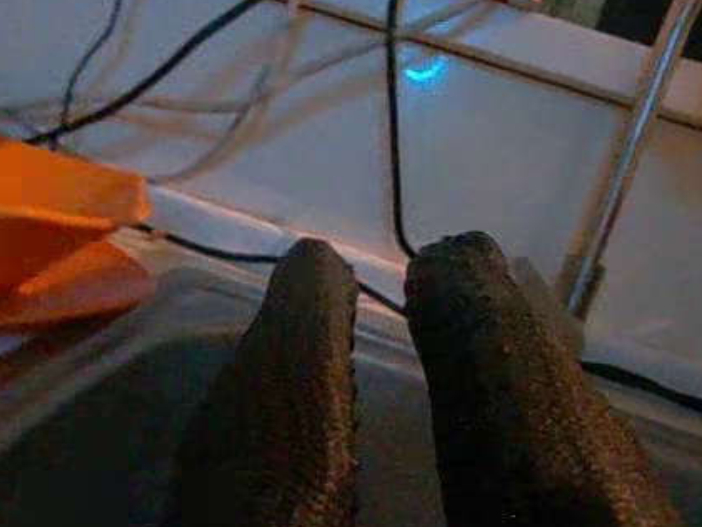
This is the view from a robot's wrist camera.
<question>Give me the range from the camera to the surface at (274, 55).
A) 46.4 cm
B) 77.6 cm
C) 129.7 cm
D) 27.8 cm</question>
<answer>A) 46.4 cm</answer>
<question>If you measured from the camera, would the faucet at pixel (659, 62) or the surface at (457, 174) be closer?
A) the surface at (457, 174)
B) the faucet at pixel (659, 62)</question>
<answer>B) the faucet at pixel (659, 62)</answer>
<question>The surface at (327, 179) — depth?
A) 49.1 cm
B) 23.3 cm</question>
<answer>A) 49.1 cm</answer>
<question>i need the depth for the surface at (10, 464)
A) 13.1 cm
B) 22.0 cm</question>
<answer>B) 22.0 cm</answer>
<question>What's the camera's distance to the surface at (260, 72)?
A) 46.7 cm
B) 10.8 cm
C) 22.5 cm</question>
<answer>A) 46.7 cm</answer>
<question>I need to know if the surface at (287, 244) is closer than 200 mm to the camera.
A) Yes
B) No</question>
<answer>B) No</answer>
